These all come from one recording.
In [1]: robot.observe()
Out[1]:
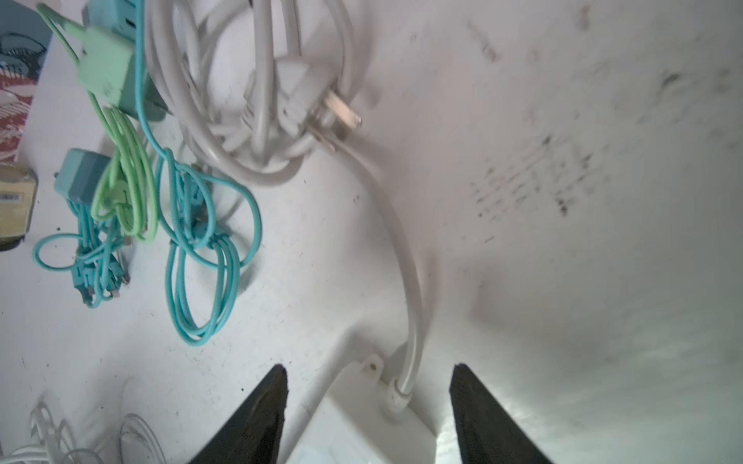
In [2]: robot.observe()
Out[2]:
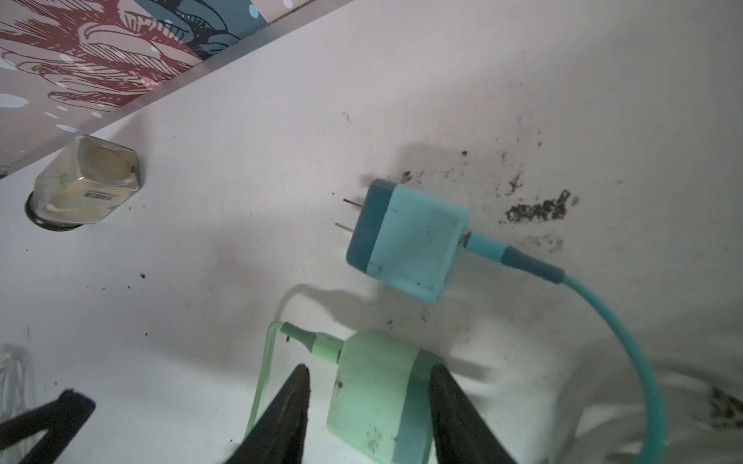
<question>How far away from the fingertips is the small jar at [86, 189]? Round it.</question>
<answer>0.28 m</answer>
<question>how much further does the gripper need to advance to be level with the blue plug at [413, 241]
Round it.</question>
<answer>0.03 m</answer>
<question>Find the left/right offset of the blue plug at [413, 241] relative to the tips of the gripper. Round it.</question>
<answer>right: 0.02 m</answer>
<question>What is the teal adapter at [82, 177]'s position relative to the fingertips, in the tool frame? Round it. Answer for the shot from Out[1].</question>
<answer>left: 0.22 m, up: 0.03 m, forward: 0.14 m</answer>
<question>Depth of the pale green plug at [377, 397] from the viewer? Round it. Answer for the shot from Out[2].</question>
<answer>0.11 m</answer>
